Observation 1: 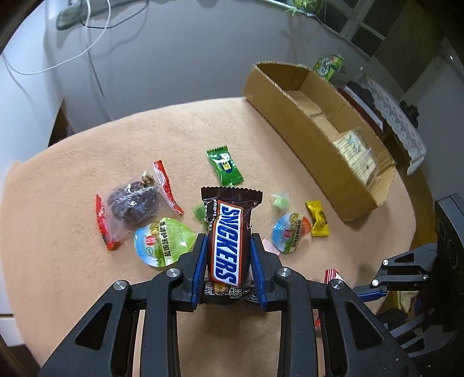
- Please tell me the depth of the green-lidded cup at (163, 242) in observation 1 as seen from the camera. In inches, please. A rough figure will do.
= 5
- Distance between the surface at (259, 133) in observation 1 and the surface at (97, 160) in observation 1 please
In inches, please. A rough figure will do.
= 8
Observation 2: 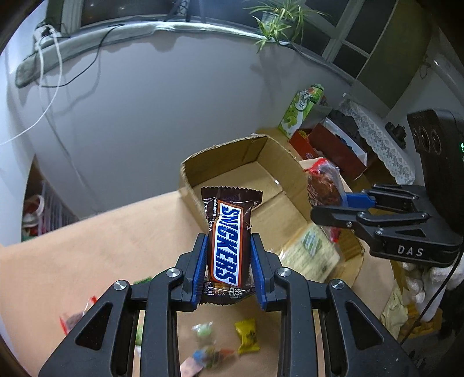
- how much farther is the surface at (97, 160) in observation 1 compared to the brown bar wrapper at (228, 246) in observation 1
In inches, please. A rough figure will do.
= 2
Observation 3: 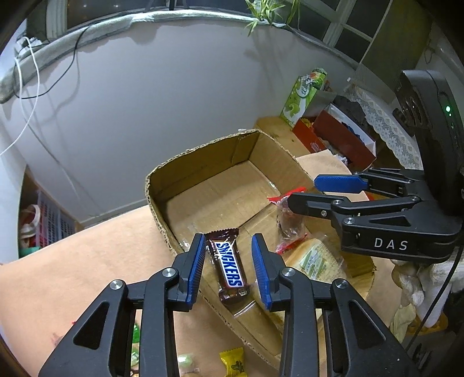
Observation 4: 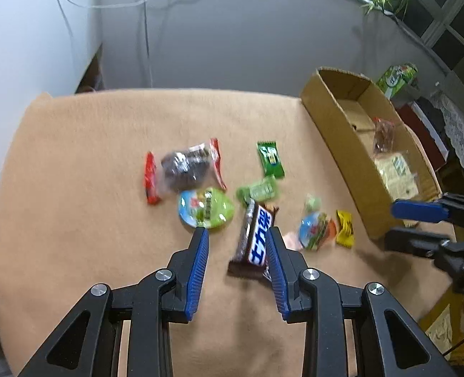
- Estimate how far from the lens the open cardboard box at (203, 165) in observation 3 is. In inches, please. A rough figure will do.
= 8
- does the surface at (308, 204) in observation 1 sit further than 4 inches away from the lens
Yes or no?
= Yes.
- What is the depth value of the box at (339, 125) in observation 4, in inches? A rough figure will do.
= 10
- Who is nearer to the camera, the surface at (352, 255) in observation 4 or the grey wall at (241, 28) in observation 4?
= surface at (352, 255) in observation 4
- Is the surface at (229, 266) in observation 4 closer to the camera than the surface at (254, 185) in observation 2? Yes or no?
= Yes.
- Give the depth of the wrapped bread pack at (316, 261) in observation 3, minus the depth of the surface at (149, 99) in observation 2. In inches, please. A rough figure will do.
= -11
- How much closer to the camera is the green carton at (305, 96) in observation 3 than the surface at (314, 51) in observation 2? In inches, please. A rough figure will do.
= 25
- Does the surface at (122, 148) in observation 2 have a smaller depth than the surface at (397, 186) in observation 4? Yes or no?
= No.
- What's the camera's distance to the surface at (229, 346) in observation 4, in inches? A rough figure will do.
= 6
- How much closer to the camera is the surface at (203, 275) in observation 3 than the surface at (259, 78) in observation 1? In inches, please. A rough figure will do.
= 1
